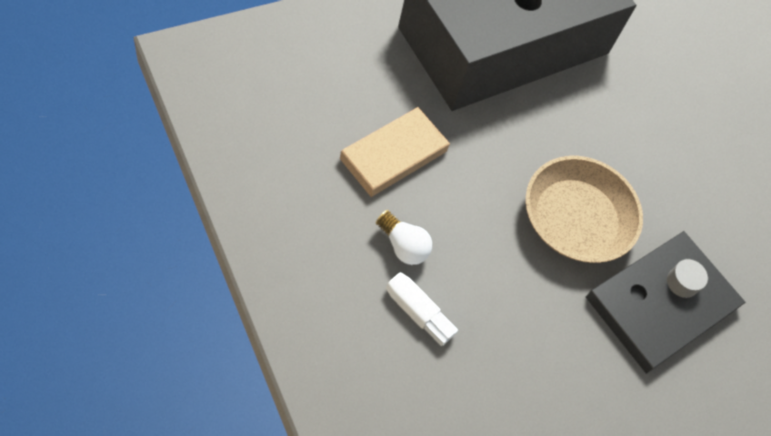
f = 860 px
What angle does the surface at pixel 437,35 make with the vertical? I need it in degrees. About 0 degrees.
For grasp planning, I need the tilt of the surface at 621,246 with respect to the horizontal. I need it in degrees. About 56 degrees.
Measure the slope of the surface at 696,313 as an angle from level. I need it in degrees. About 0 degrees.
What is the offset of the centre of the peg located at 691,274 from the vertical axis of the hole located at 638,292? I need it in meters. About 0.031 metres.
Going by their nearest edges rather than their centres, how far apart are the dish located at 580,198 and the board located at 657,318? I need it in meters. About 0.009 metres.
